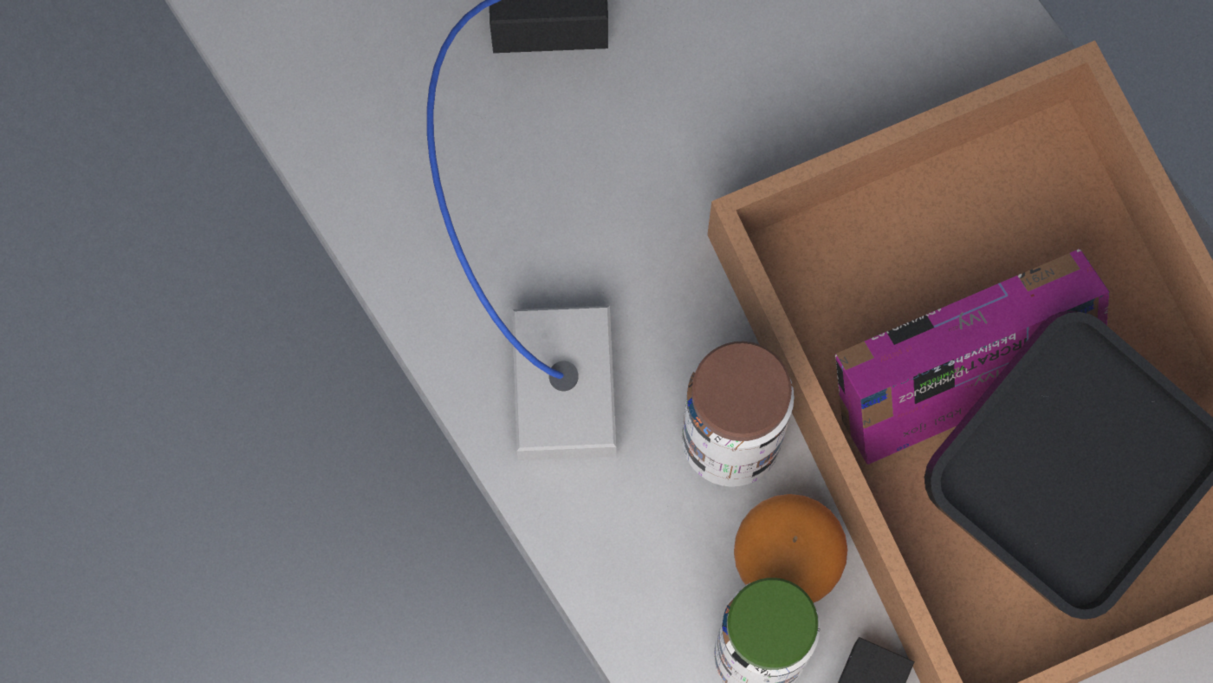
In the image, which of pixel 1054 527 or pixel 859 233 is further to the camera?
pixel 859 233

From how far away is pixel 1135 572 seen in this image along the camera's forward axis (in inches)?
63.71

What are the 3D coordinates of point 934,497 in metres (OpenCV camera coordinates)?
(0.218, 0.104, 1.601)

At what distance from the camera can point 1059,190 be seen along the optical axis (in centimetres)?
176.3

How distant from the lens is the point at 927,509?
5.572 ft

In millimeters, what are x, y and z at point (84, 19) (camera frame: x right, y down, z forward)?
(-564, -347, 2603)

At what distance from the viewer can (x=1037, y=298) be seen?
1.647 metres

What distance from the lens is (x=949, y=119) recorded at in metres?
1.701

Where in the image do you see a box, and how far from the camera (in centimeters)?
(953, 354), 163.1 centimeters

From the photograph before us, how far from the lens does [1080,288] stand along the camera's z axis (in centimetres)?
164.7

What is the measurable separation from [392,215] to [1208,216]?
43.78 inches

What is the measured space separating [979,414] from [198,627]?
3.544 ft

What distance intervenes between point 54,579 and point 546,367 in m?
0.951

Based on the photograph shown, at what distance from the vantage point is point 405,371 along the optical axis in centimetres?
174.4

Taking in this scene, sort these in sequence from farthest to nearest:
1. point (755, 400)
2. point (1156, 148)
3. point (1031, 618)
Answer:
point (1156, 148) → point (1031, 618) → point (755, 400)

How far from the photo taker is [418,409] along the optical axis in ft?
8.154

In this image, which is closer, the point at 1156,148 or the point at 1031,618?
the point at 1031,618

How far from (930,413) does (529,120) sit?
369 millimetres
